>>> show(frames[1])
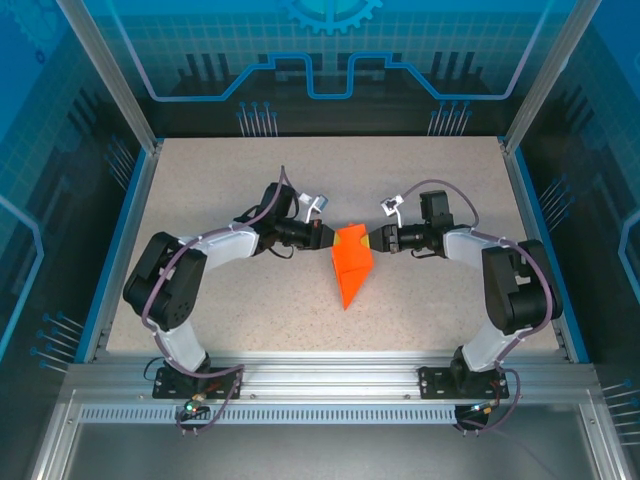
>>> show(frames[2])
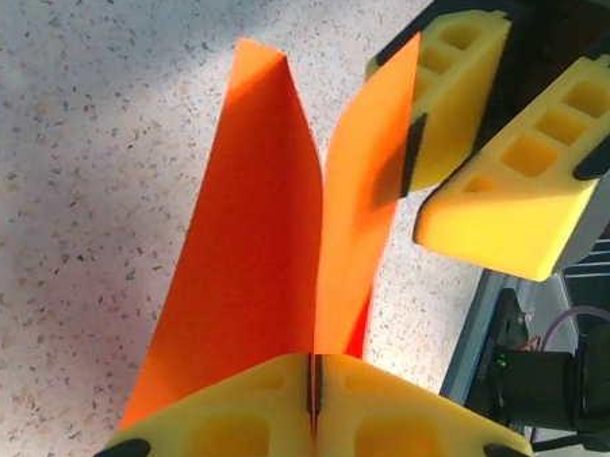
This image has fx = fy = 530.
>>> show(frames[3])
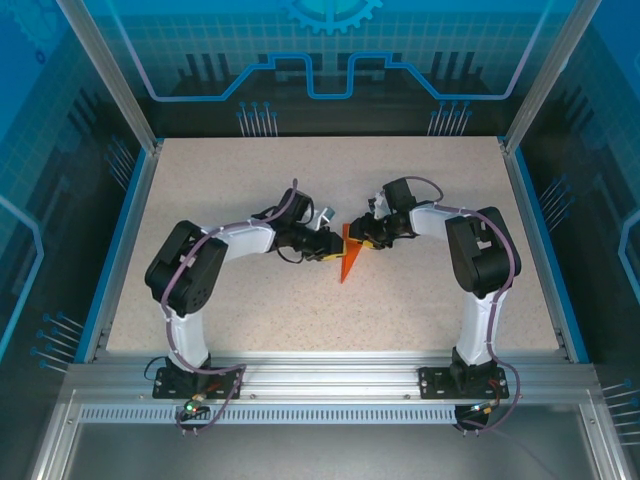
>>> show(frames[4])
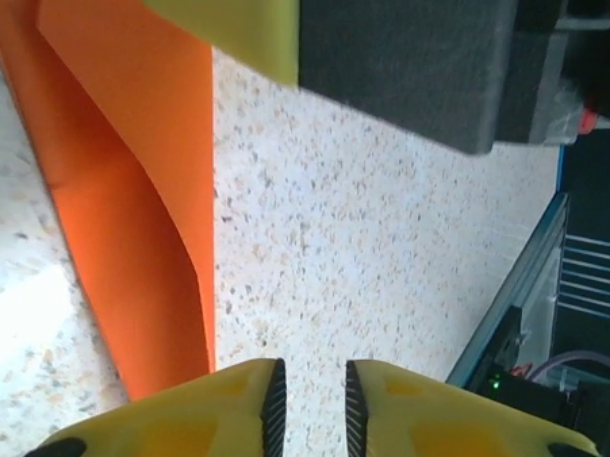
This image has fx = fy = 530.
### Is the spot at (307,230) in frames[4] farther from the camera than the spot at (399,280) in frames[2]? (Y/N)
N

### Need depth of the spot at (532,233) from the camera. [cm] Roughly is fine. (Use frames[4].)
53

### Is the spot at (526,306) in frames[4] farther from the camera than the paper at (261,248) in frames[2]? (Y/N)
Y

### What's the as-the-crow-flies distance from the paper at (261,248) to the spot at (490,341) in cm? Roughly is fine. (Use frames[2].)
40

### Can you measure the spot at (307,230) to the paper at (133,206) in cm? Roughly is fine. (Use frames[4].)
8

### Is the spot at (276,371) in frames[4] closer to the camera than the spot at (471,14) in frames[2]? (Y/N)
Y

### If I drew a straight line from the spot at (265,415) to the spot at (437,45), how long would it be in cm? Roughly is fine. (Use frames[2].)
12

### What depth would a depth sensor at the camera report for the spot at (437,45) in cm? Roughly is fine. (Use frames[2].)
15

